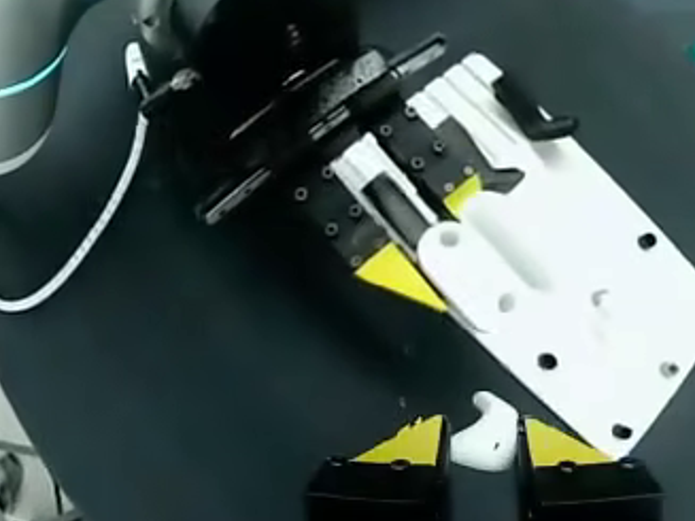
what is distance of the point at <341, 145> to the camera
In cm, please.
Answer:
I'd say 19.8 cm.
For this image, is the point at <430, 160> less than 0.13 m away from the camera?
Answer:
No
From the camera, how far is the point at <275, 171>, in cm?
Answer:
Roughly 18.8 cm.
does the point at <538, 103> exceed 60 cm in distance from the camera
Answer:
No
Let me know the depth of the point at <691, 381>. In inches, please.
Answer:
I'd say 10.3 in.
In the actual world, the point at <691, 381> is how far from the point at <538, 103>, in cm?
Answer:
My estimate is 25.8 cm.
